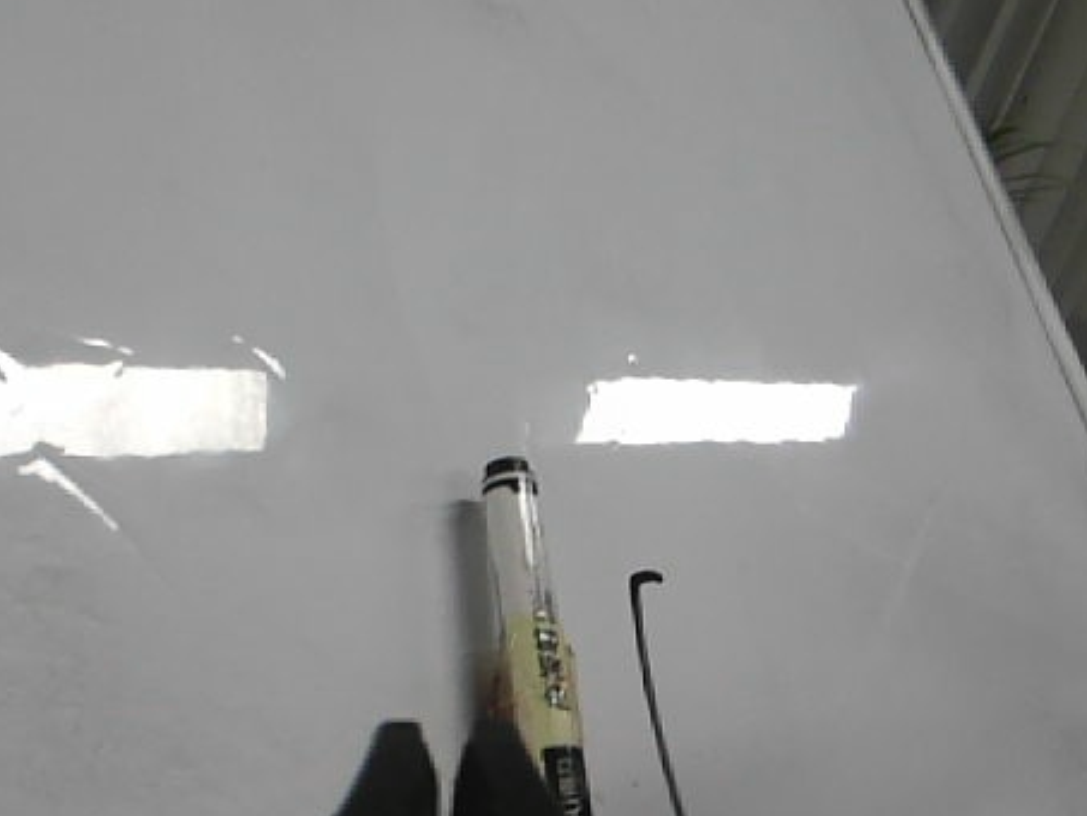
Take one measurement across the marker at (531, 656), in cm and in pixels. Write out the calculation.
True span ≈ 1.9 cm
Edges: (501, 660), (572, 652)
Span in the image = √((572 - 501)² + (660 - 652)²) = 71 px
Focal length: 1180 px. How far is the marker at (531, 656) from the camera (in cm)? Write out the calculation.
Distance = focal length × true span / span in the image = 1180 × 1.9 / 71 = 31.6 cm
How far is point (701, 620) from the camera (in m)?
0.359
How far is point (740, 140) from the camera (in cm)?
49.2
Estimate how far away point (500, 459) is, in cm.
32.4
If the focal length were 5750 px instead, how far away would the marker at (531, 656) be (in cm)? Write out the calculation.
Distance = focal length × true span / span in the image = 5750 × 1.9 / 71 = 153.9 cm
